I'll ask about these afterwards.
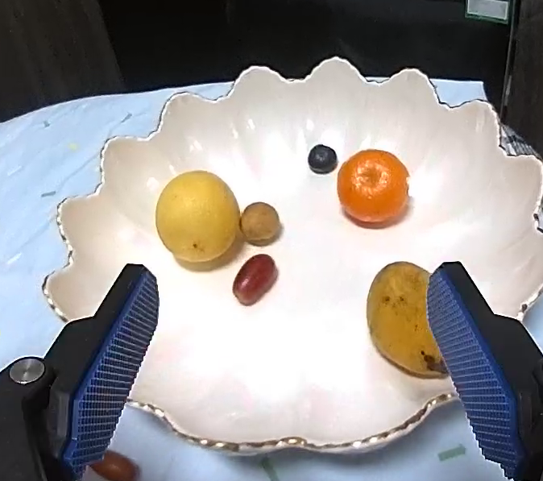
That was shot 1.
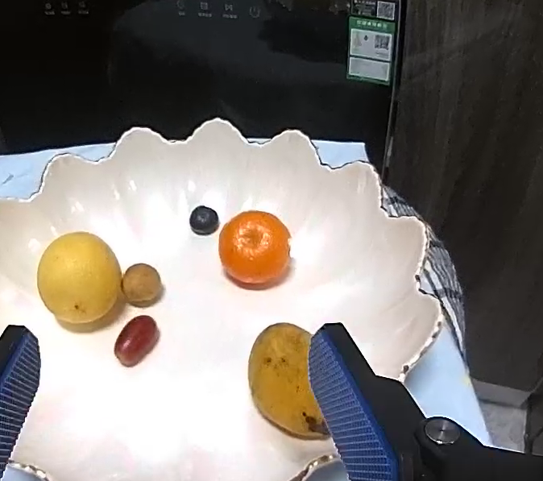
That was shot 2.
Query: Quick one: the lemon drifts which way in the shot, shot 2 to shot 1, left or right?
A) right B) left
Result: A) right
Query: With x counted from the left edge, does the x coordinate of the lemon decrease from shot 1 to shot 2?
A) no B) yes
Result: B) yes
